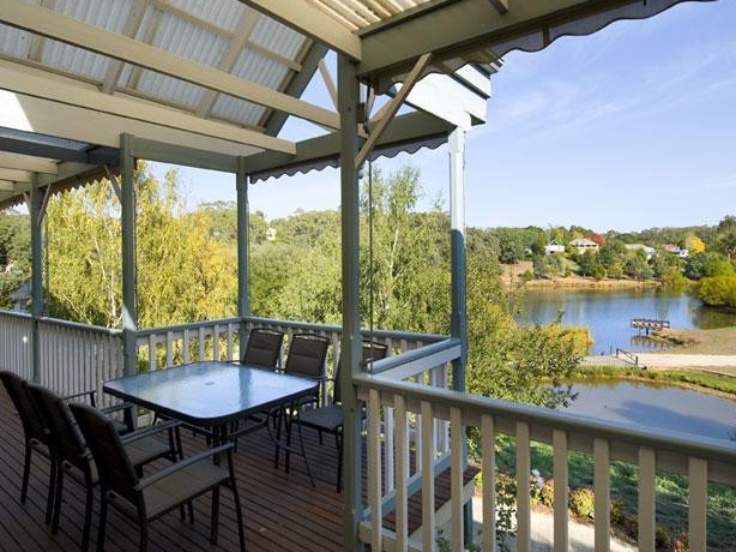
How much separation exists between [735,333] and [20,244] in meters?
23.2

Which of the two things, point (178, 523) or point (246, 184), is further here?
point (246, 184)

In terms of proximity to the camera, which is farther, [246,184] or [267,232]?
[267,232]

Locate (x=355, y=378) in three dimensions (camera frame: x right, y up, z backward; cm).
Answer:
(-6, -56, -256)

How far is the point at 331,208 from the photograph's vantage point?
17.0 metres

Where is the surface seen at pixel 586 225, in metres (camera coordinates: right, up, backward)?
(6.53, 1.52, -13.01)

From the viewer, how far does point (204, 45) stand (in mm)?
4906

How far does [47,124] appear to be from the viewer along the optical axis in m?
4.01

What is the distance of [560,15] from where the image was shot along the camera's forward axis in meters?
1.78

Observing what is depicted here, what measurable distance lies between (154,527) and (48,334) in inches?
158

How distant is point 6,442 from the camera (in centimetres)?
445

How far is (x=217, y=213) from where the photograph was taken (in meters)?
12.6

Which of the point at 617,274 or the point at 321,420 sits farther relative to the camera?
the point at 617,274

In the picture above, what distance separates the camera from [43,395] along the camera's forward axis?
107 inches

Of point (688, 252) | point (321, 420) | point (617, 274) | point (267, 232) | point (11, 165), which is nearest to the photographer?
point (321, 420)

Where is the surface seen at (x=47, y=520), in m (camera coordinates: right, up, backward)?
(-1.94, -1.48, -2.99)

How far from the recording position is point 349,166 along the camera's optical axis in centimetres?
251

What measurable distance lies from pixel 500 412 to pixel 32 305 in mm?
6302

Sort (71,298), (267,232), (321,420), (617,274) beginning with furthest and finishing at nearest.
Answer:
(267,232) > (71,298) > (617,274) > (321,420)

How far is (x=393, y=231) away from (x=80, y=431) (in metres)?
10.8

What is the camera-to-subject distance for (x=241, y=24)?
4.89 m

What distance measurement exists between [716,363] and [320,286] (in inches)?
380

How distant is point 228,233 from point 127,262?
8.38 meters
